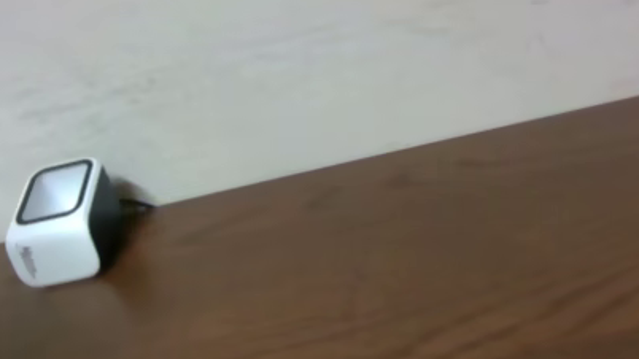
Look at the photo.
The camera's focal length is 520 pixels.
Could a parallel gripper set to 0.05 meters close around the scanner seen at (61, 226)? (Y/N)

N.

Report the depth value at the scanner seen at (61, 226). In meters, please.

0.47

